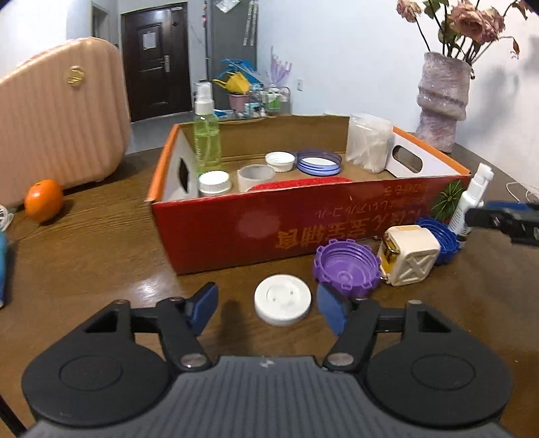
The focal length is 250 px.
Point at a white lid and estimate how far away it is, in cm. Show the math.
Position in the image: (281, 297)
Opposite edges: (254, 300), (311, 300)
Apparent span = 311 - 254 = 57 px
True span: about 4.0 cm
Depth = focal length * true span / apparent span = 250 * 4.0 / 57 = 17.5 cm
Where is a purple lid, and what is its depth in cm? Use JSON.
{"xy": [349, 265], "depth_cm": 18.5}
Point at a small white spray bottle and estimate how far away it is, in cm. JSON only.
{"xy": [470, 199], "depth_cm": 19.0}
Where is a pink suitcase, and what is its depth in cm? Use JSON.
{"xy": [66, 126], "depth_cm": 25.5}
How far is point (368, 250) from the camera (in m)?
0.193
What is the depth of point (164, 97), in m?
3.769
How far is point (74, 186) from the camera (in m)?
0.334
